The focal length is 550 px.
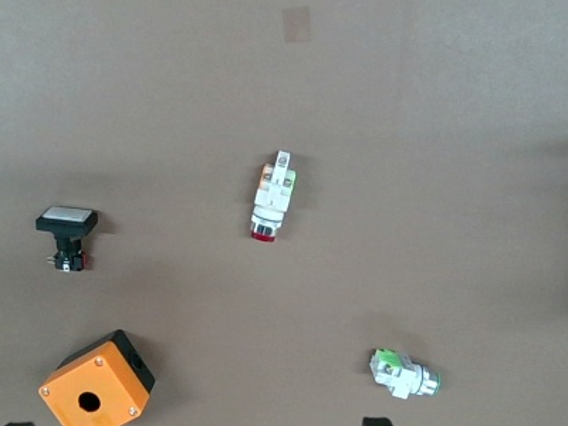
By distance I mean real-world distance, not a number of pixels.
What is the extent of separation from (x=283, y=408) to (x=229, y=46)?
1.201 feet

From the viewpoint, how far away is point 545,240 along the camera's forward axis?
0.534 meters

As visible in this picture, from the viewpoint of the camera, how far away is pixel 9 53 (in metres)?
0.496

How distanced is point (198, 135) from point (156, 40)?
0.093 metres

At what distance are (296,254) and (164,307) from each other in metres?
0.144

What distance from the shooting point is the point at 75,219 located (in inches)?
19.66

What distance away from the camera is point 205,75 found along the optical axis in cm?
50.1

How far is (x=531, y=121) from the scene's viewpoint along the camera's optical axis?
51.1cm

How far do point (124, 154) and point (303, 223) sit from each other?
0.602 ft

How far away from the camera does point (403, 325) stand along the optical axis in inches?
21.76

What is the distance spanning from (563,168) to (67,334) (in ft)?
1.667

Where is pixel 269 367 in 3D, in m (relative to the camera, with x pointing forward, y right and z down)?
(0.563, -0.016, 0.158)

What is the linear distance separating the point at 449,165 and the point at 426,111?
54 millimetres

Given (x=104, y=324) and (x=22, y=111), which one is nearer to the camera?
(x=22, y=111)

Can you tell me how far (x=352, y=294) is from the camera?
54.6cm

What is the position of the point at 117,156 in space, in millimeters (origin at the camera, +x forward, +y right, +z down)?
(517, -160, -54)

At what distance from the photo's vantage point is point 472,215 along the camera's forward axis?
1.737 ft

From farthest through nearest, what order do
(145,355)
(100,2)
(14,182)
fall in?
1. (145,355)
2. (14,182)
3. (100,2)

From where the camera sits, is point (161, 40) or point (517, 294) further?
point (517, 294)

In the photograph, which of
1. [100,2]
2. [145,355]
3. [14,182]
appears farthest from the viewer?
[145,355]

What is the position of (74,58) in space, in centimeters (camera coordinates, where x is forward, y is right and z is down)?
(49.7, -19.4, -14.3)

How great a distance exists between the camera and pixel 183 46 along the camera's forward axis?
0.496 m

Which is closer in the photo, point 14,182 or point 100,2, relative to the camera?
point 100,2
